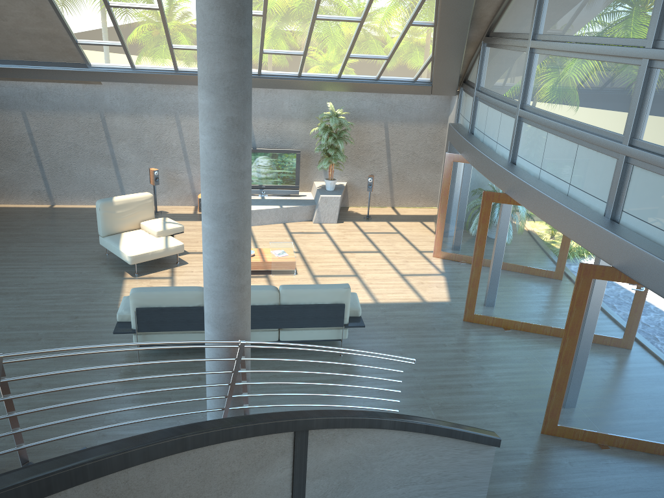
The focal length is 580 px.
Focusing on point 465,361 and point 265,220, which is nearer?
point 465,361

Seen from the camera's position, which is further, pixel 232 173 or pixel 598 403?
pixel 598 403

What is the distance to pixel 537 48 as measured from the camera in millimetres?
7431

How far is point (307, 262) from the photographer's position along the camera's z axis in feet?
33.5

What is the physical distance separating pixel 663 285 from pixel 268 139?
927 cm

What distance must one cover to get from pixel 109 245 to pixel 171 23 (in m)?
3.71

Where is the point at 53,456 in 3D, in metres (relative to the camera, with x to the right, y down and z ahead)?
(-2.63, 1.96, 5.43)

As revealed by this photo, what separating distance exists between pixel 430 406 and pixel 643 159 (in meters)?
3.35

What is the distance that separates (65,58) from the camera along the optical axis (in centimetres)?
1020

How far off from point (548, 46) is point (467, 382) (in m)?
4.21

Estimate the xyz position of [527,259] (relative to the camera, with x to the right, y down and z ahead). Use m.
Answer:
(2.69, 0.15, 7.90)

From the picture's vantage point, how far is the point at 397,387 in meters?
6.79

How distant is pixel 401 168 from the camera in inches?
524

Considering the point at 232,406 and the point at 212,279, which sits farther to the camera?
the point at 232,406

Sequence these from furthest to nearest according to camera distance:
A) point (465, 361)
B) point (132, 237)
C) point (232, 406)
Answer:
1. point (132, 237)
2. point (465, 361)
3. point (232, 406)

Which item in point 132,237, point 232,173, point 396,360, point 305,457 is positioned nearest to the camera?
point 305,457

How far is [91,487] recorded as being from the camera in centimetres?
214

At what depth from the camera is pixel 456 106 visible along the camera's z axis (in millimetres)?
12292

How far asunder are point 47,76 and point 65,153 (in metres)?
1.89

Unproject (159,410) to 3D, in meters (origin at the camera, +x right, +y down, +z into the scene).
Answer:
(-1.84, 1.73, 6.14)

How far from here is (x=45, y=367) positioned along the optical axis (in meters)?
6.77

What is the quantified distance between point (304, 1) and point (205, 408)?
232 inches

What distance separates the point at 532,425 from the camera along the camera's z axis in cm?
627
